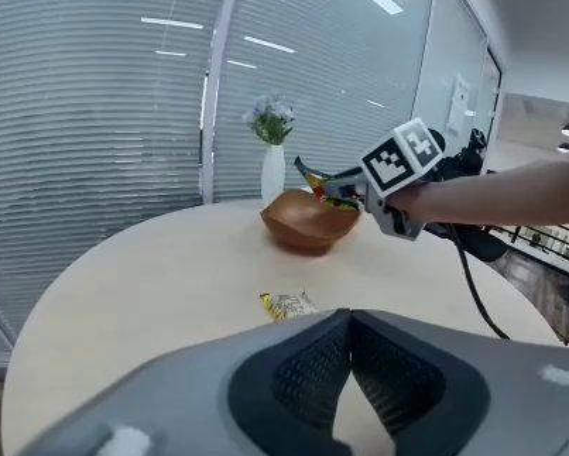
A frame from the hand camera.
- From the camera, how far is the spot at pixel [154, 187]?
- The spot at pixel [154, 187] sits 69.6 cm from the camera.
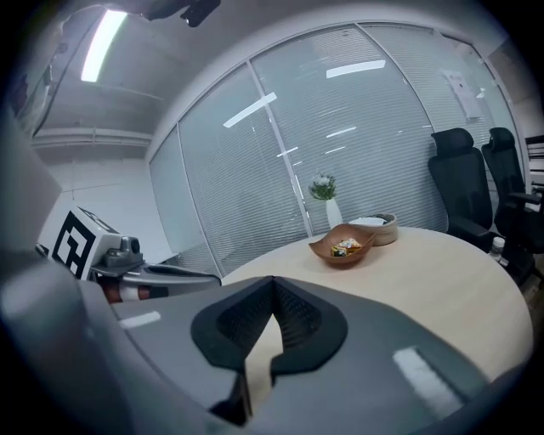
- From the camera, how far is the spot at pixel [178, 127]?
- The spot at pixel [178, 127] sits 120.8 cm from the camera.
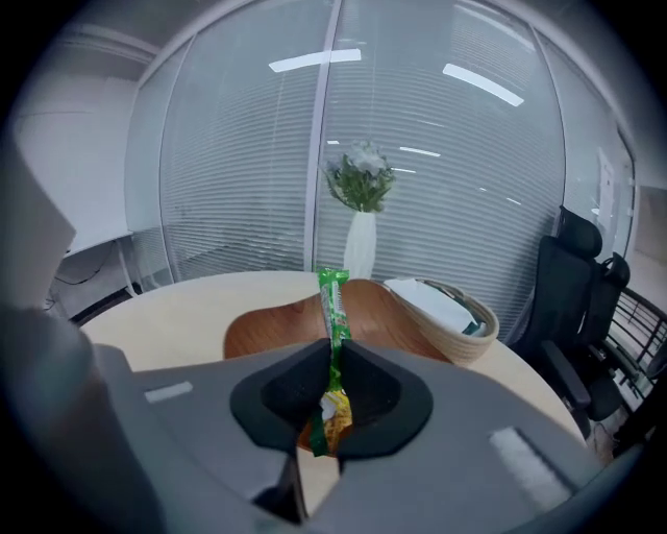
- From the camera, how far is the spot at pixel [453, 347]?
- The spot at pixel [453, 347] sits 15.2 cm from the camera.
